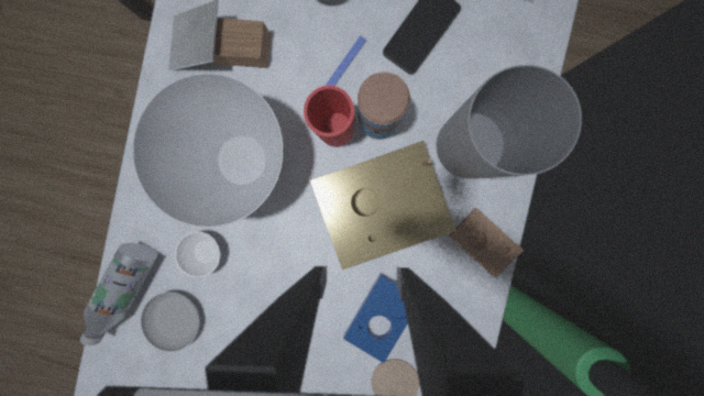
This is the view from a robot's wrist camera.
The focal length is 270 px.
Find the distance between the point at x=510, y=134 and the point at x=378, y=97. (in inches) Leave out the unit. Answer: 9.5
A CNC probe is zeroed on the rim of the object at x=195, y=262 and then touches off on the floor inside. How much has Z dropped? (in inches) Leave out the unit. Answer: 1.0
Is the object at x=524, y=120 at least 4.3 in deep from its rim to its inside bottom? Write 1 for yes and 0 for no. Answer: 1
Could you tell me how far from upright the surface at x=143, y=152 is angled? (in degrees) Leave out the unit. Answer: 18
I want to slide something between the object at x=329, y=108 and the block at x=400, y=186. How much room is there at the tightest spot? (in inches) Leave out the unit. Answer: 1.6
